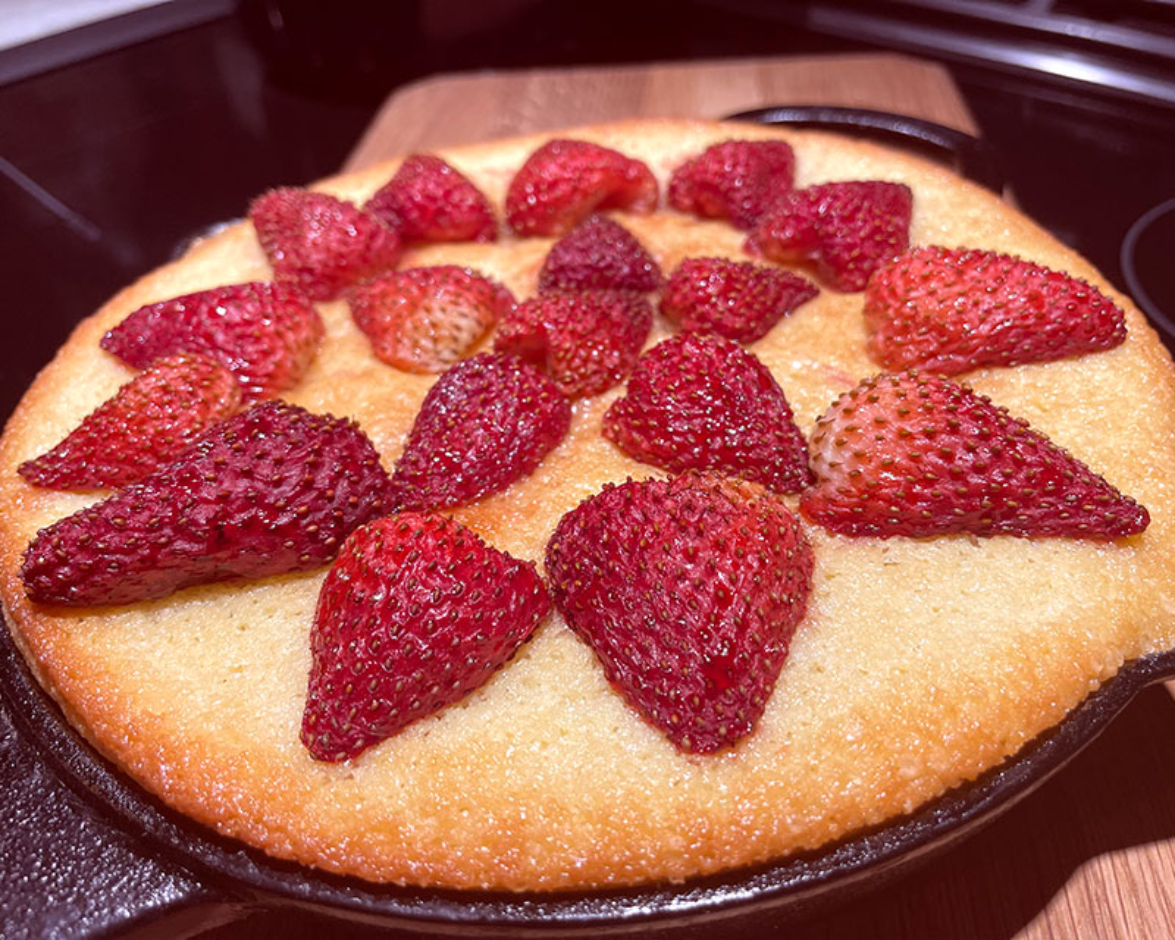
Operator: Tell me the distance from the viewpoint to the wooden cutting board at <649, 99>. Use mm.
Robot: 425
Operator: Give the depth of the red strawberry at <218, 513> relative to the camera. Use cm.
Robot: 21.4
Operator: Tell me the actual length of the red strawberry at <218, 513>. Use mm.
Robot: 62
